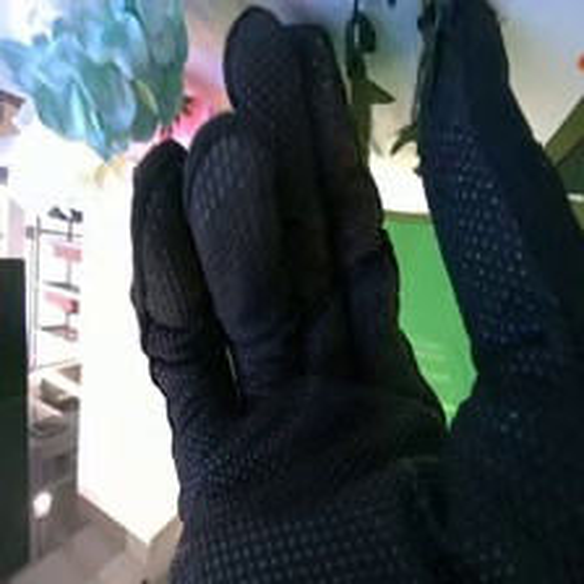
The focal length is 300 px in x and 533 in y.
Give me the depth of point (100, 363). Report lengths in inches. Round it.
125 inches
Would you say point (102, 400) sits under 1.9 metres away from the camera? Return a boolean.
false
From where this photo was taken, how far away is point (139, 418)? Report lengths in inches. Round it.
120 inches
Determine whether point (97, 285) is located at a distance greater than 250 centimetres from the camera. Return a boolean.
true
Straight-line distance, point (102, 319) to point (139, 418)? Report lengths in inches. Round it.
29 inches
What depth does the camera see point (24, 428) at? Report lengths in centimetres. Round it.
60 centimetres
